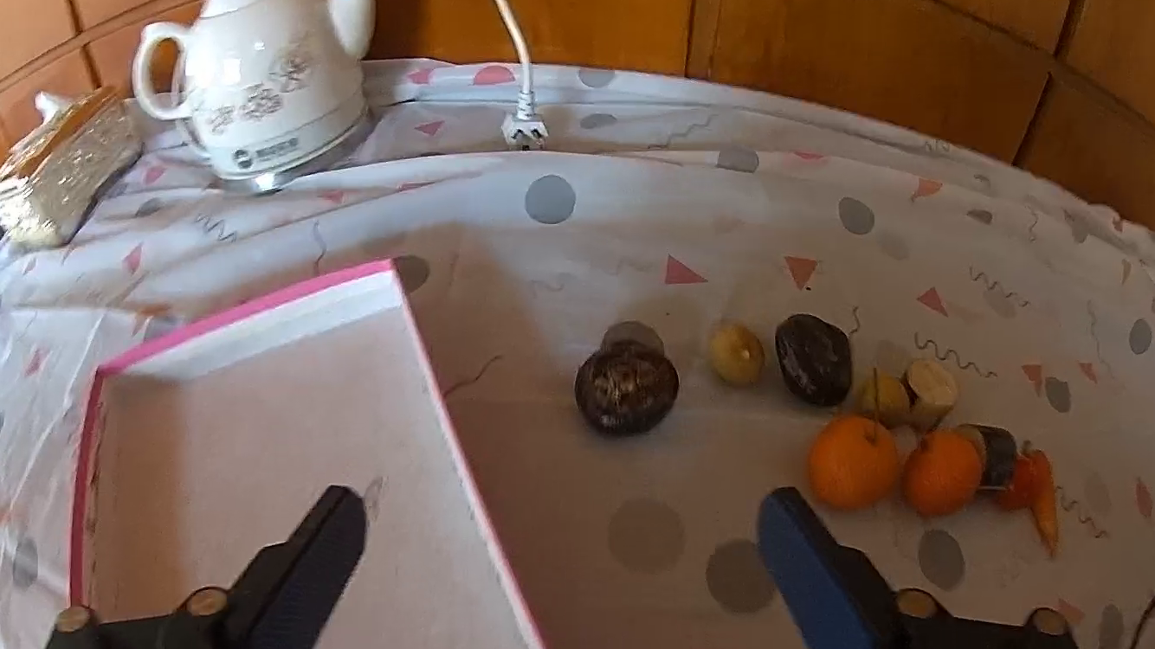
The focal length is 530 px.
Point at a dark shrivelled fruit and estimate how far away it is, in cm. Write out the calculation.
Position in the image: (626, 384)
Edges: (590, 424), (661, 353)
Size in pixels = √((661 - 590)² + (424 - 353)²) = 100 px
Real size ≈ 4.3 cm
Depth = focal length × real size / size in pixels = 530 × 4.3 / 100 = 22.8 cm
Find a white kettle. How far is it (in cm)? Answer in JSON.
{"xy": [270, 55], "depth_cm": 30.0}
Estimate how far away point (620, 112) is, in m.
0.42
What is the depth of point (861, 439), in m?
0.19
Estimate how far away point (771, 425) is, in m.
0.23
